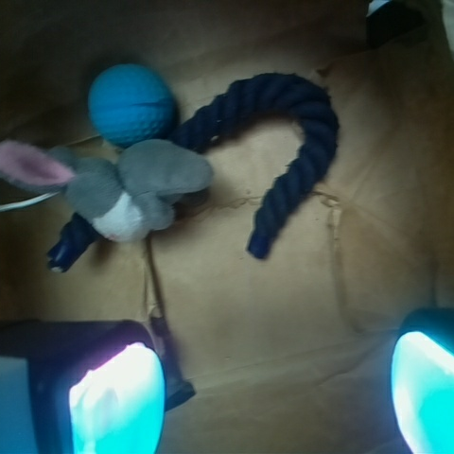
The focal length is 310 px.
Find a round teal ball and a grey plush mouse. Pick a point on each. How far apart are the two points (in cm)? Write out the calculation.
Round teal ball: pixel (131, 102), depth ≈ 14.0 cm
Grey plush mouse: pixel (127, 185), depth ≈ 12.8 cm
Difference across the image ≈ 4.0 cm
Depth difference = 14.0 - 12.8 = 1.2 cm
Total distance = sqrt(difference across the image^2 + depth difference^2) = sqrt(4.0^2 + 1.2^2) = 4.2 cm
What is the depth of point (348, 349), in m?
0.174
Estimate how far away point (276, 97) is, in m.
0.151
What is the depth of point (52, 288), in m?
0.185
